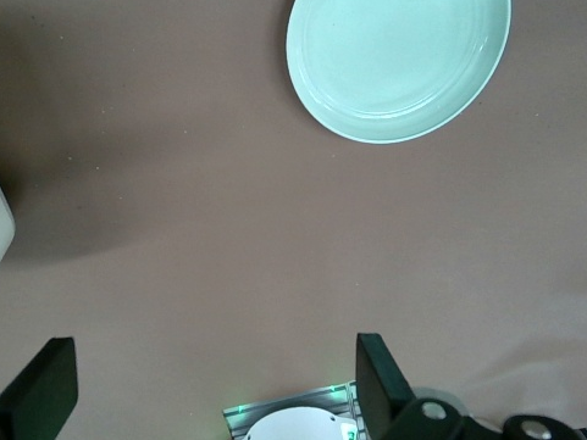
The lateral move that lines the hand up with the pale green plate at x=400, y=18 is 0.144 meters to the right.
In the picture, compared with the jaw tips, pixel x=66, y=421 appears lower.
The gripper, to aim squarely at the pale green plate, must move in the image up.
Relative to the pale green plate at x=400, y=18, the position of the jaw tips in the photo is lower.
